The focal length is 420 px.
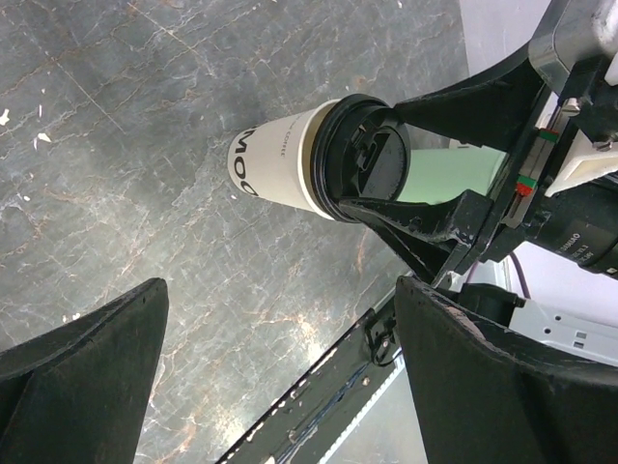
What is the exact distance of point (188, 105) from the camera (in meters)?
0.338

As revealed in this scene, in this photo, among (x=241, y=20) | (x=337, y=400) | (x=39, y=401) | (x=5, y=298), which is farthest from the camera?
(x=337, y=400)

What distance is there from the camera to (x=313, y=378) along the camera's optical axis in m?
0.486

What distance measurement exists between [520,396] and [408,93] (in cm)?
53.0

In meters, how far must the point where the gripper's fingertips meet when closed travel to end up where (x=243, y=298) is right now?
0.262

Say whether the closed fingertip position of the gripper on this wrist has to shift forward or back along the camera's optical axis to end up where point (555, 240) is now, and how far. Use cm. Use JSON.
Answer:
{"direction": "forward", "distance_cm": 5.7}

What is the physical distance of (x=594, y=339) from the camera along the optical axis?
0.438 metres

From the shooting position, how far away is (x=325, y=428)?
508mm

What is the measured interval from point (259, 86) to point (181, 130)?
0.091 metres

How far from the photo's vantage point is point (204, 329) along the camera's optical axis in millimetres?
375

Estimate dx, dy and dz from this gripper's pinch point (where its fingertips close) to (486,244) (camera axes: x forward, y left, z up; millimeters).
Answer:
(19, -80, 14)

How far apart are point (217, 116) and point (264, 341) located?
0.742 ft

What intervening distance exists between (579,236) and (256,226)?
26.9 cm

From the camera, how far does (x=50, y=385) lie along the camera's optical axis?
7.2 cm

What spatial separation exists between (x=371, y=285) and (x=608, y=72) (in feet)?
1.421

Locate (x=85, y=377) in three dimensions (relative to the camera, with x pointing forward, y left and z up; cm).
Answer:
(8.4, 4.7, -3.0)

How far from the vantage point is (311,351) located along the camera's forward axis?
478mm

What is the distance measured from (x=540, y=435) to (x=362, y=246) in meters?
0.454

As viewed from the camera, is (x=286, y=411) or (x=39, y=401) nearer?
(x=39, y=401)

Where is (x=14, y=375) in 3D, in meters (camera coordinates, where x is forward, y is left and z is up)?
(0.065, 0.048, -0.024)

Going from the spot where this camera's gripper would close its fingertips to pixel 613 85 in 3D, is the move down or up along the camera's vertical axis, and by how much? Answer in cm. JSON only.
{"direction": "up", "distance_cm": 6.1}

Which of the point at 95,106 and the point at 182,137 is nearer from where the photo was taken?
the point at 95,106

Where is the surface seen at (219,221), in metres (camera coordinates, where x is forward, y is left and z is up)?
(0.372, 0.081, 0.009)

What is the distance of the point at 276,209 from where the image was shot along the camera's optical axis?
41.7 centimetres

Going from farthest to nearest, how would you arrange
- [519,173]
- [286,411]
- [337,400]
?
[337,400] > [286,411] > [519,173]

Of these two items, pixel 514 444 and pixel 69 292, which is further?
pixel 69 292

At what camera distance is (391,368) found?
590 millimetres
